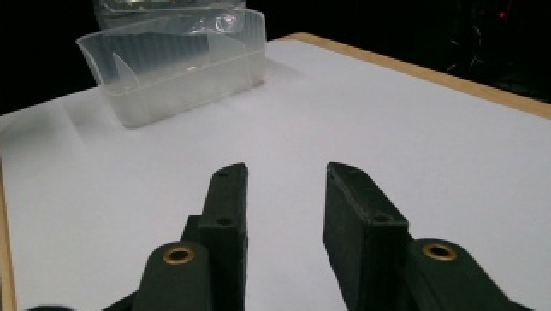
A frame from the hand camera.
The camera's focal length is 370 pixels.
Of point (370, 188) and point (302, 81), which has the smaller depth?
Point (370, 188)
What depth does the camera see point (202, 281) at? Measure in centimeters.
6 cm
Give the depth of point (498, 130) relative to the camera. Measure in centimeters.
40 cm
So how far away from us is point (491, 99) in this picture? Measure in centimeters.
46 cm
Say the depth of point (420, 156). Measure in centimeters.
37 cm
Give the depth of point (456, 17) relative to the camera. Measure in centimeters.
153 cm
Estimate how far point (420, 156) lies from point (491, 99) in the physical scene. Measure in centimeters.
17 cm
